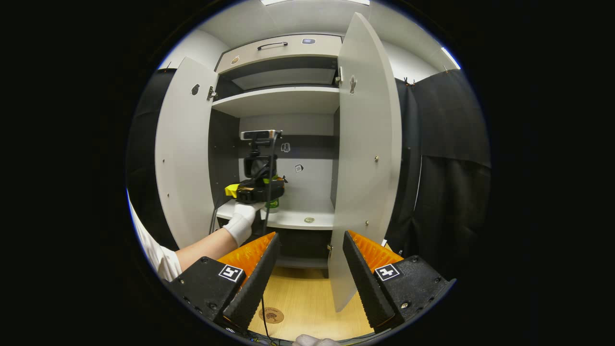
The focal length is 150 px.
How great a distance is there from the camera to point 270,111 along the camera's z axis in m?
0.514

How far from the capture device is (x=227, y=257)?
86mm

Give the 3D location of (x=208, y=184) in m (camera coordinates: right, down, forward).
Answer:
(-0.359, 0.001, 0.433)

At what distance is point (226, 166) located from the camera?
21.65 inches

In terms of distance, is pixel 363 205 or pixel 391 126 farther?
pixel 363 205

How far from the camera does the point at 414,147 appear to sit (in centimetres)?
90.7

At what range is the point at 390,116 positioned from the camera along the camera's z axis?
118 millimetres

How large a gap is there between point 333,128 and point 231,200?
0.592m

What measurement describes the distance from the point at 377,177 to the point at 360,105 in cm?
14.6

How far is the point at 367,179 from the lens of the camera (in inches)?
7.76

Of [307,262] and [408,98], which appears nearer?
[307,262]

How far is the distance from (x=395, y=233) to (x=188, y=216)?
1.462m

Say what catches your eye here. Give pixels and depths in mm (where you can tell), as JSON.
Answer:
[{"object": "round brown coaster", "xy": [271, 315]}, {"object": "handle", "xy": [271, 44]}, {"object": "bottle", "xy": [273, 204]}, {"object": "small round disc", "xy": [309, 220], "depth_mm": 469}]

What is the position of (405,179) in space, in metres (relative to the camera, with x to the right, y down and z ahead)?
(0.798, -0.042, 0.978)

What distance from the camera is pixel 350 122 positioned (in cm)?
27.3

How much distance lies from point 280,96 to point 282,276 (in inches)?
31.26

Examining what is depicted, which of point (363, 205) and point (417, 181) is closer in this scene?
point (363, 205)

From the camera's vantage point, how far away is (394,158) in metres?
0.129
